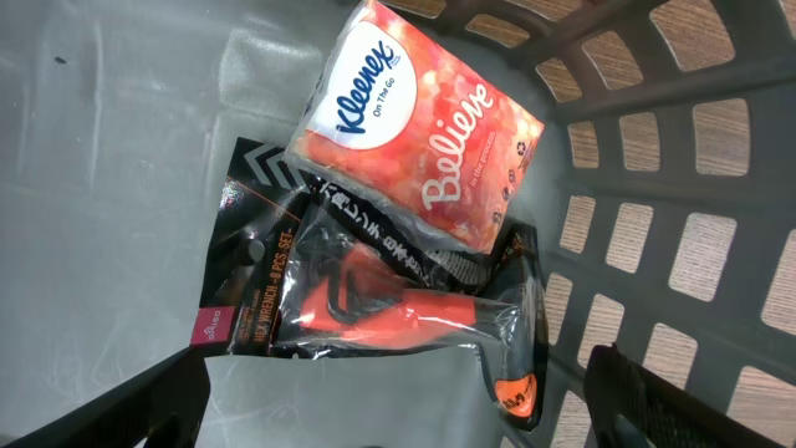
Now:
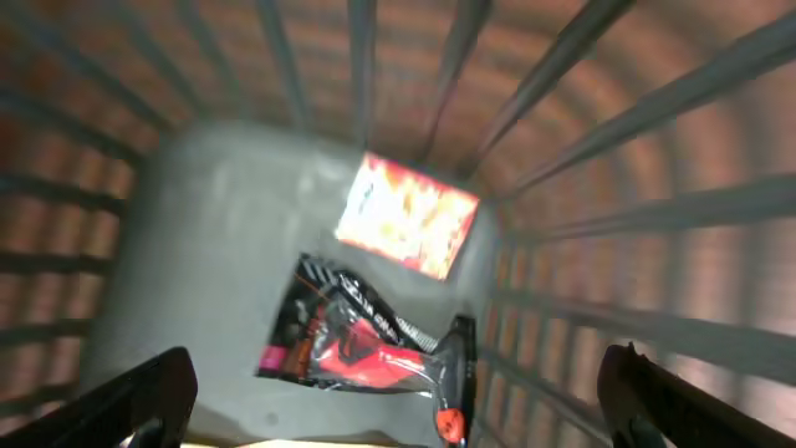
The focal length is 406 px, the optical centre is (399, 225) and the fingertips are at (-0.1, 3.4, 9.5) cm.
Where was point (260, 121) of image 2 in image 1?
out of view
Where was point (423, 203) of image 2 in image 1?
[470, 114]
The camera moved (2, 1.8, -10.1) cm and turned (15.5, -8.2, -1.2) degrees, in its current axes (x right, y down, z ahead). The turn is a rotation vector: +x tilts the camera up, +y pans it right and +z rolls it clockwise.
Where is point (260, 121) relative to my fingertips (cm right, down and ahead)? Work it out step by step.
In image 1: out of view, so can't triangulate
Depth by eye ≈ 23.7 cm
Right of the camera = (x - centre x) × depth / focal length = (260 - 399) × 23.7 / 406 = -8.1 cm
Down from the camera = (y - centre y) × depth / focal length = (121 - 225) × 23.7 / 406 = -6.1 cm
From the fingertips = (right, down, depth) - fingertips = (-8.1, -6.1, 23.7) - (-0.1, 3.4, 9.5) = (-8.0, -9.5, 14.2) cm
Between the fingers? no
